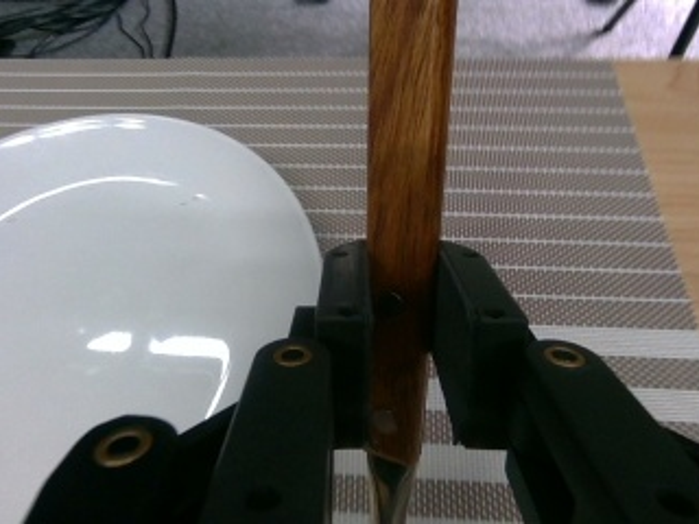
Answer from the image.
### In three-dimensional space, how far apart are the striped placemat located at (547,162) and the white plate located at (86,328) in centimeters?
About 21.0 cm

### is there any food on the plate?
no, it looks empty

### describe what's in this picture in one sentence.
a black gripper is holding something with a wooden handle and a metal end over a striped placemat, with a shiny white plate on the left.

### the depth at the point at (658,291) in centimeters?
About 18.6 cm

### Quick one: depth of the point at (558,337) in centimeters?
About 17.9 cm

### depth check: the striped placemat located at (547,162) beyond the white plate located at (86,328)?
Yes

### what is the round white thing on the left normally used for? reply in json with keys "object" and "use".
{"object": "plate", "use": "serving and eating food"}

